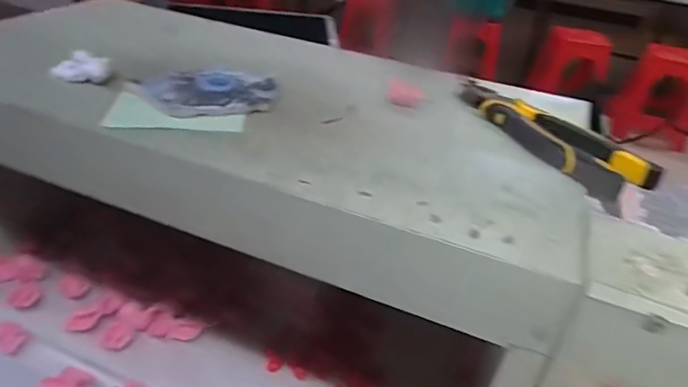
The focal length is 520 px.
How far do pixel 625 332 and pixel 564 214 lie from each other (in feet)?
0.266

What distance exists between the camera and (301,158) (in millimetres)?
367

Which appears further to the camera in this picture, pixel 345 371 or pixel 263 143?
pixel 345 371

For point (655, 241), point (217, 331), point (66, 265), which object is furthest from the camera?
point (66, 265)

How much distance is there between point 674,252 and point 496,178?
112 millimetres

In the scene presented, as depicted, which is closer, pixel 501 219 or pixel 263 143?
pixel 501 219

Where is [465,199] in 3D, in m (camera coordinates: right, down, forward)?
(0.077, 0.004, 0.326)

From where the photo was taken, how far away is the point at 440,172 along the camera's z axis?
13.76 inches

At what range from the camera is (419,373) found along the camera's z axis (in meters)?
0.578

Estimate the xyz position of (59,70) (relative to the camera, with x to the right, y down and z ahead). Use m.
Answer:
(-0.231, -0.100, 0.420)

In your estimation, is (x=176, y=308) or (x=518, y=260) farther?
(x=176, y=308)

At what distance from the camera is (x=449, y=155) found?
14.54 inches

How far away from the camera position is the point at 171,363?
54.5 centimetres

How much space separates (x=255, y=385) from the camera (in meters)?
0.520

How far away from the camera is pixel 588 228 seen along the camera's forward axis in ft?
1.028

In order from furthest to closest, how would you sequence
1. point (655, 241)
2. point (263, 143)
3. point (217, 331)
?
point (217, 331) > point (263, 143) > point (655, 241)

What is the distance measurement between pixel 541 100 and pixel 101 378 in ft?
1.655

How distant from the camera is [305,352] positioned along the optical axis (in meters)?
0.553

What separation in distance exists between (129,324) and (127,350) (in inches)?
1.13

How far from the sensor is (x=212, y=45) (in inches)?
23.06

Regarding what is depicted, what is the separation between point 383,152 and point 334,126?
5.0 centimetres

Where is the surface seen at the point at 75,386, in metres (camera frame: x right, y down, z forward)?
(-0.259, 0.187, 0.500)

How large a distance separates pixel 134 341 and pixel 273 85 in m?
0.318
